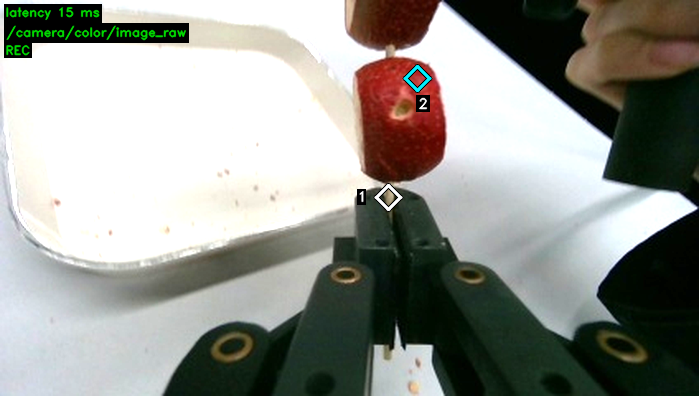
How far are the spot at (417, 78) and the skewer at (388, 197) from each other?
3.2cm
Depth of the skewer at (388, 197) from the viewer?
9.8cm
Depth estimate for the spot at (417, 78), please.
8.3cm
